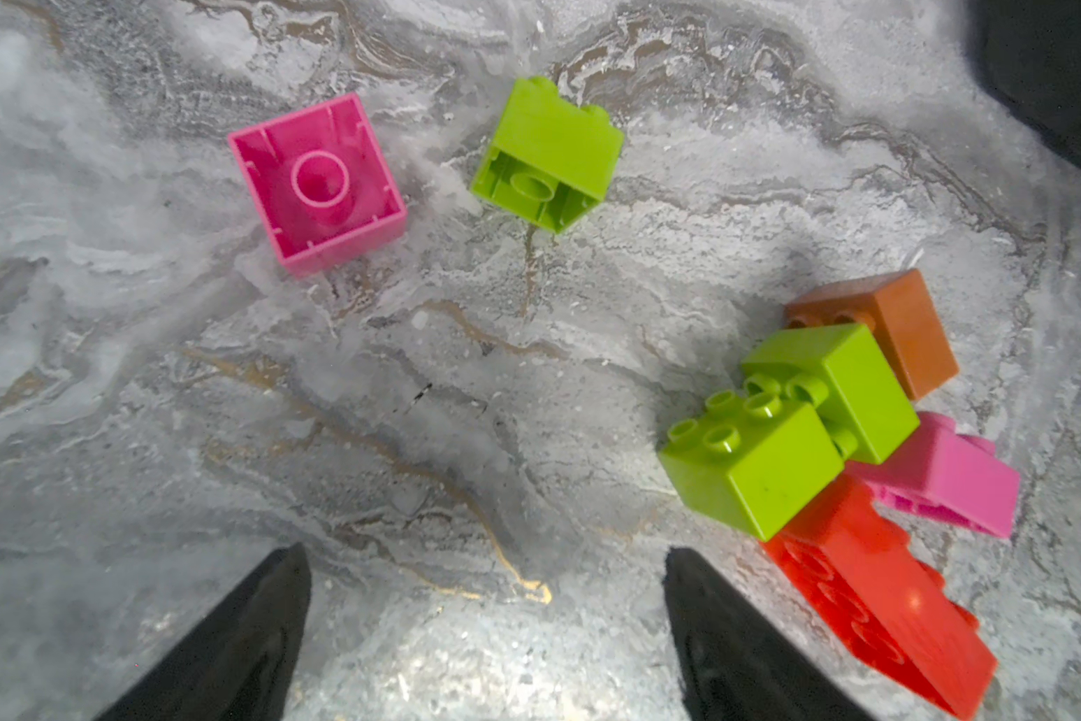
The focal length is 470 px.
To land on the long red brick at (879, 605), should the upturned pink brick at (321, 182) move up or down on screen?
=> down
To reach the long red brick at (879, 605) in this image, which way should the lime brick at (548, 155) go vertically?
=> down
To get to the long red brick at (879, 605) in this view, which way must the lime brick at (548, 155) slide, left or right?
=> right
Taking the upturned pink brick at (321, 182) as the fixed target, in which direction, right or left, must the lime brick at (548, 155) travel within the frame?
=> left
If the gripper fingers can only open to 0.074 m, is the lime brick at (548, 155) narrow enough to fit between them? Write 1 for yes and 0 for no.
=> 1
